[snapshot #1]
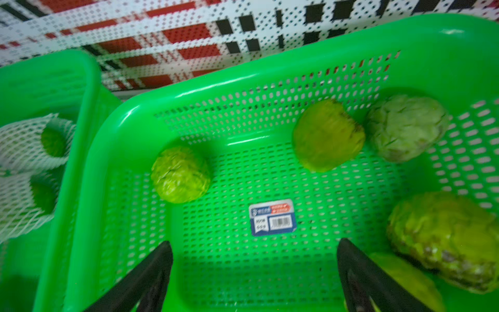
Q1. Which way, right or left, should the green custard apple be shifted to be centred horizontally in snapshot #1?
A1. left

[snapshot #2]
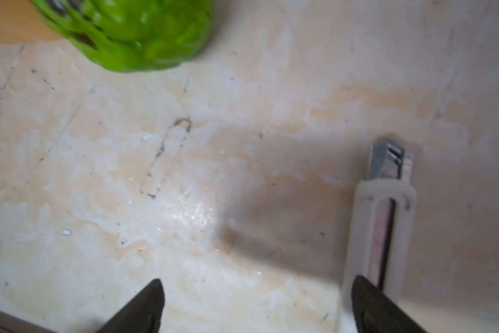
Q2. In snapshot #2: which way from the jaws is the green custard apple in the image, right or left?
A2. left

